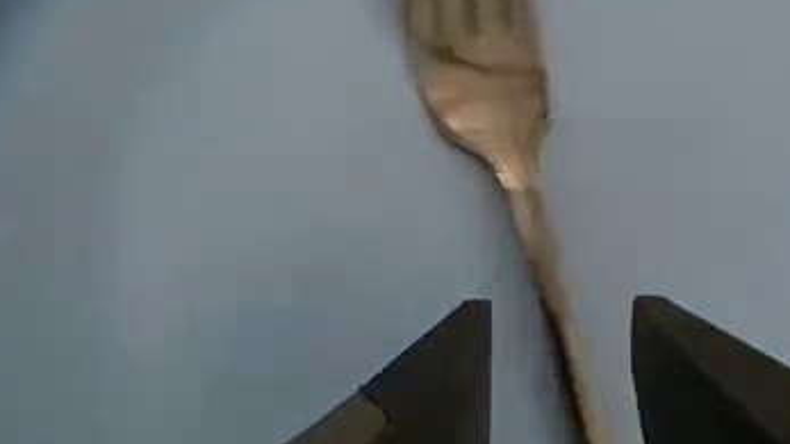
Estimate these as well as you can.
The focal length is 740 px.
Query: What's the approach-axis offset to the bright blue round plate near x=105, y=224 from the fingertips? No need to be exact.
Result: around 2cm
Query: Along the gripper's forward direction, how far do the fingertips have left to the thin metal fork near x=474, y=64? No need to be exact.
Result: around 5cm
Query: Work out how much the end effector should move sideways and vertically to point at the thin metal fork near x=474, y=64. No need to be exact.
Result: left 2cm, up 3cm
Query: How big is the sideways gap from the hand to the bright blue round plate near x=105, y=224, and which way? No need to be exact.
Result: left 8cm
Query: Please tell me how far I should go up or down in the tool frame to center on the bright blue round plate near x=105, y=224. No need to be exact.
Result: up 1cm
